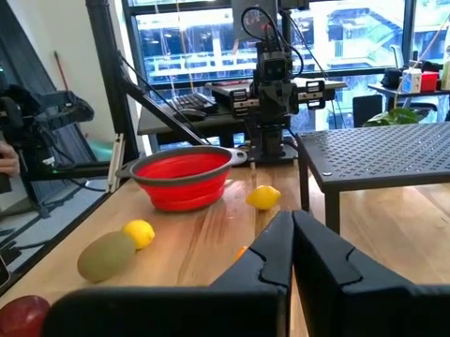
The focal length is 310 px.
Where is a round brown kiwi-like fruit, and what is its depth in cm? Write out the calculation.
Pixel: (105, 257)
Edges: (96, 241), (116, 272)
Size in pixels = sqrt((116 - 96)**2 + (272 - 241)**2) = 37 px
True size ~ 4.8 cm
Distance from the camera = focal length * true size / size in pixels = 310 * 4.8 / 37 = 40.2 cm
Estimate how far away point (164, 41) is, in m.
3.571
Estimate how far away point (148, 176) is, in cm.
61.1
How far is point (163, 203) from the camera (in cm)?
53.9
